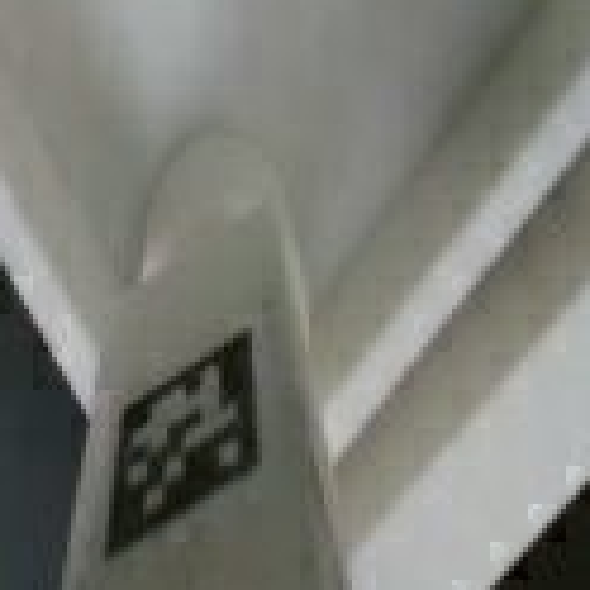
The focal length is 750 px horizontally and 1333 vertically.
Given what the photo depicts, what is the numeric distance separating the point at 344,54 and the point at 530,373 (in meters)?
0.051

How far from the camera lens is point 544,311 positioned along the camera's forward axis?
14.9cm

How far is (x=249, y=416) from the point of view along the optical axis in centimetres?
9.3

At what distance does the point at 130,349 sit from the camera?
0.117m

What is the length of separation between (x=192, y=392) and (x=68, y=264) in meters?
0.052

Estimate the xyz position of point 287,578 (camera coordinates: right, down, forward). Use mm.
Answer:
(-1, 15, 74)

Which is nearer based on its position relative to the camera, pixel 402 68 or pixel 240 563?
pixel 240 563

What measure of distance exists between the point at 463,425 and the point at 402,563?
0.066 ft

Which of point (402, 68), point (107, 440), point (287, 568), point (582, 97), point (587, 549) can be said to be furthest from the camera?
point (587, 549)

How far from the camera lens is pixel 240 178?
0.497ft

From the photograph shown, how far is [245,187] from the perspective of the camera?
0.151 metres

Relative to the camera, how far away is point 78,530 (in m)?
0.094

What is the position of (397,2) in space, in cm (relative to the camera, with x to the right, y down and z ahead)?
(2.1, -3.4, 15.6)

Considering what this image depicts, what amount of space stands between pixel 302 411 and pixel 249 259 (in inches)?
1.22

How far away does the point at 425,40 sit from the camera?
0.519 feet

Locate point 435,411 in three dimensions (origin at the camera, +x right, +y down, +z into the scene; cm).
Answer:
(2.8, 1.3, 15.5)

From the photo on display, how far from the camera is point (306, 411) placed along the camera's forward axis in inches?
3.69

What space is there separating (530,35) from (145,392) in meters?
0.093

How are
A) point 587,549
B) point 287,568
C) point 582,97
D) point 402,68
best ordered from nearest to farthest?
1. point 287,568
2. point 582,97
3. point 402,68
4. point 587,549

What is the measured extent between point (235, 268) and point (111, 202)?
0.051m

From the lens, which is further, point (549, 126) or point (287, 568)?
point (549, 126)

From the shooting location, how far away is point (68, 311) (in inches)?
5.36

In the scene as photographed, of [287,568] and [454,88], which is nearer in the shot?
[287,568]
